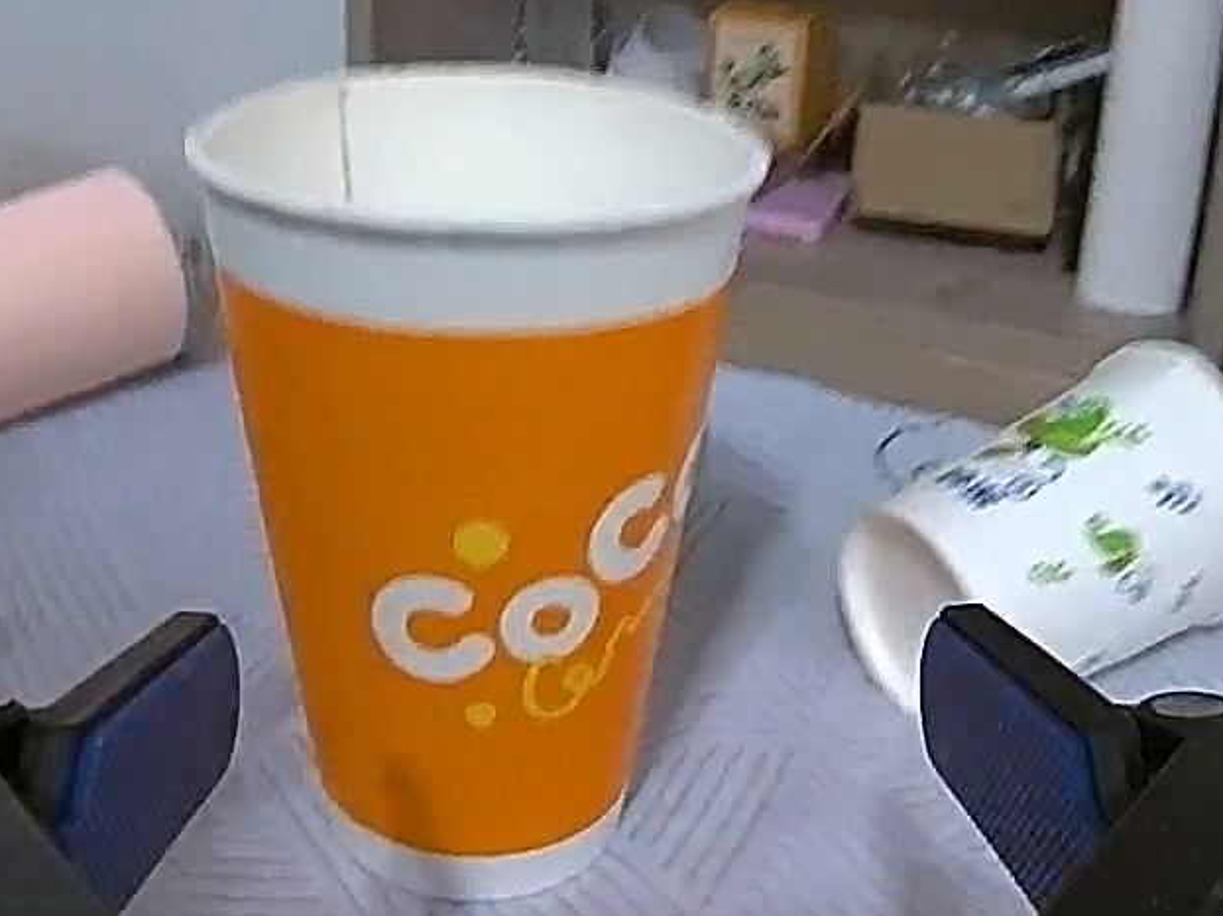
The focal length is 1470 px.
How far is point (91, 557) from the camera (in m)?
0.35
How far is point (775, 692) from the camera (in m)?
0.31
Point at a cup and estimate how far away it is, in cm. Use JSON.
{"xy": [474, 280], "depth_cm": 19.6}
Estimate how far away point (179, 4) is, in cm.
129.4
